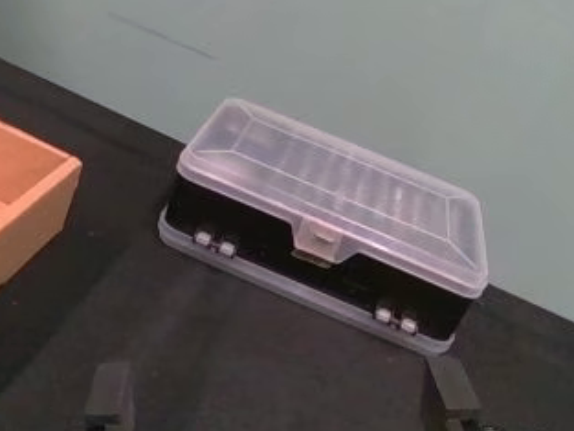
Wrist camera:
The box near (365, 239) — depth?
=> 32.7cm.
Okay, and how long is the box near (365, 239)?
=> 14.9cm.
